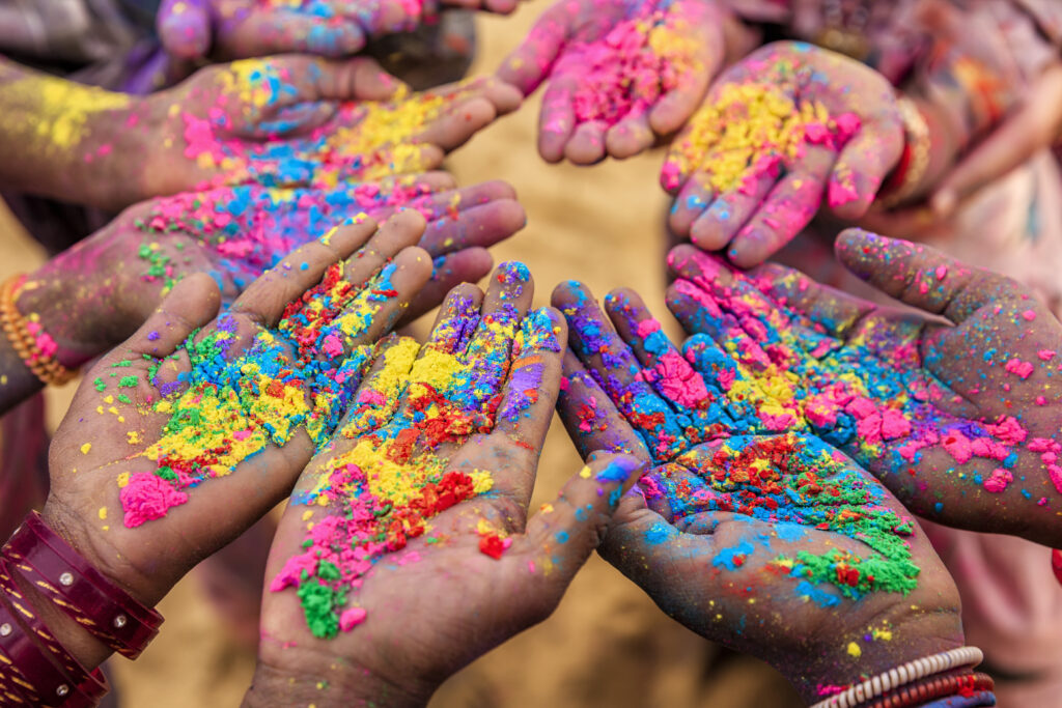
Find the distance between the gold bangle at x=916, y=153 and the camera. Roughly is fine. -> About 47 centimetres from the camera.
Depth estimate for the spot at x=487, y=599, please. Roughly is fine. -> About 29 centimetres from the camera.
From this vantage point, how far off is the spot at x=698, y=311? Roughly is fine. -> It's 40 centimetres away.
